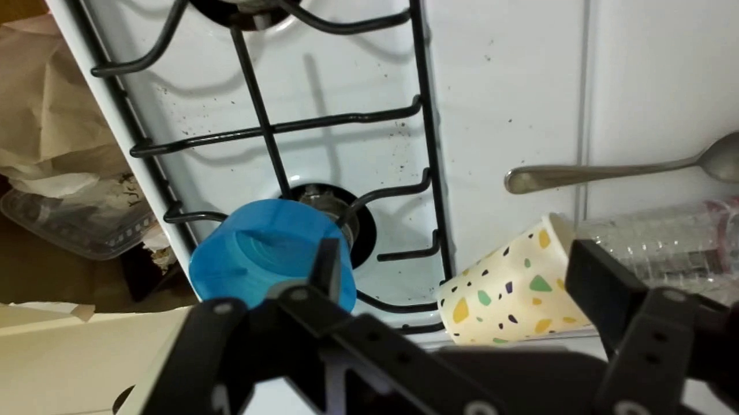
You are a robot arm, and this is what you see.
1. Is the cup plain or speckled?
Speckled
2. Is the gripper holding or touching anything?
It isn't clearly holding anything, though its fingers are close to a blue object and a patterned cup.
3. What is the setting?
It is a white gas stovetop with black grates.
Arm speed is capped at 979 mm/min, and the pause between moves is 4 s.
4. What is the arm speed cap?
979 mm/min
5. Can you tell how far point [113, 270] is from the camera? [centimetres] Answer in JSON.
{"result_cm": 61.4}
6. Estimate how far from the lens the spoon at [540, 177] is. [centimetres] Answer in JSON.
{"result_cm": 31.9}
